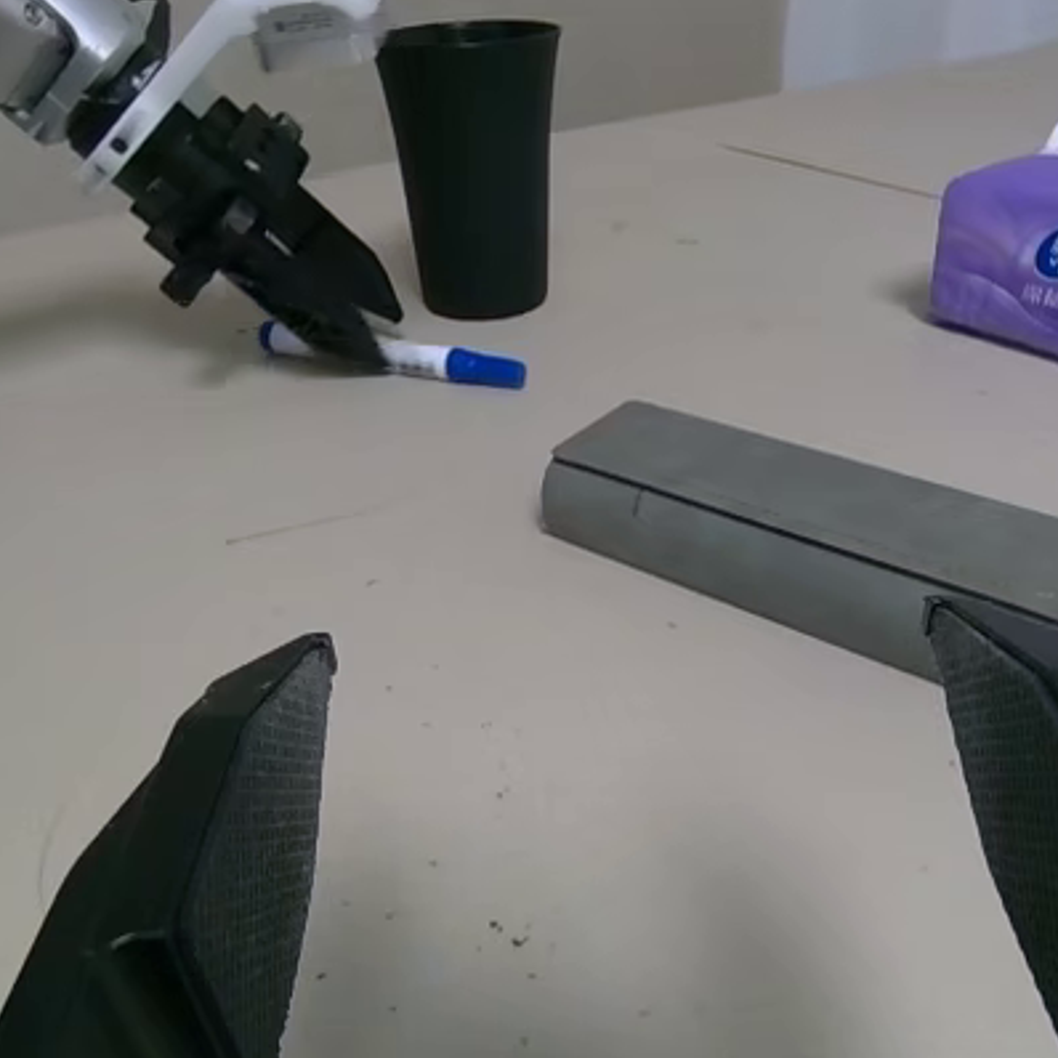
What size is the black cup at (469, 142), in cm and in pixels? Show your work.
Physical size: about 13.3 cm
Edges: (469, 22), (469, 317)
Size in the image = 317 - 22 = 295 px
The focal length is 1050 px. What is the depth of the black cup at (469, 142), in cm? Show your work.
Depth = focal length * physical size / size in the image = 1050 * 13.3 / 295 = 47.3 cm
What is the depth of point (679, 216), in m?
0.624
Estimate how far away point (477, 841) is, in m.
0.235
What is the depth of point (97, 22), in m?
0.364
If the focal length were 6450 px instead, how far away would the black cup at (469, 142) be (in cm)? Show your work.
Depth = focal length * physical size / size in the image = 6450 * 13.3 / 295 = 290.8 cm
